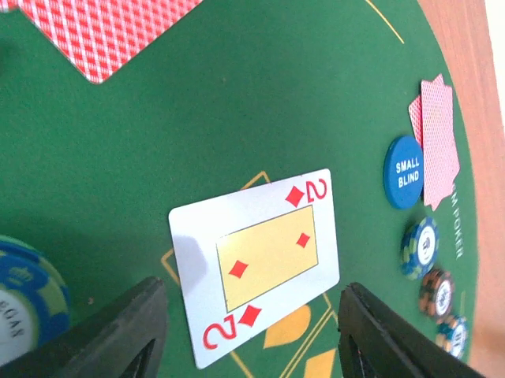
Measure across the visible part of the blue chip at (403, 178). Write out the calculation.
True span ≈ 4.7 cm
Endpoints: (403, 136), (403, 209)
Apparent span = 209 - 136 = 73 px
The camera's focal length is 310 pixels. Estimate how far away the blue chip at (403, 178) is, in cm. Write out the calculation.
Distance = focal length · true span / apparent span = 310 · 4.7 / 73 = 20.0 cm
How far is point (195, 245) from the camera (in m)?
0.113
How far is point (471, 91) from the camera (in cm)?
28.6
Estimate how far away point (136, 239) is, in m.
0.099
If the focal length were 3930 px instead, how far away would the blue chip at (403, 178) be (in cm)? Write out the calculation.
Distance = focal length · true span / apparent span = 3930 · 4.7 / 73 = 253.0 cm
